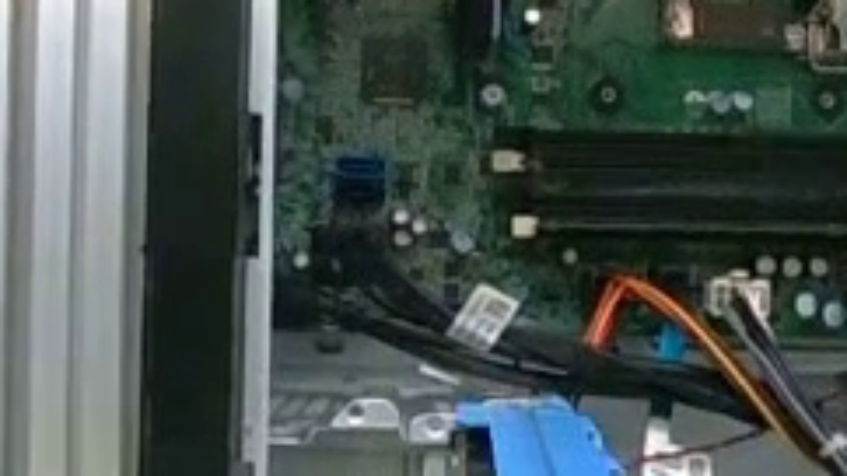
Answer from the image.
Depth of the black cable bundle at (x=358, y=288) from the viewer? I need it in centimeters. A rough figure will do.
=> roughly 41 cm
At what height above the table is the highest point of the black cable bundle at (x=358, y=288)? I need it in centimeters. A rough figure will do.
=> roughly 8 cm
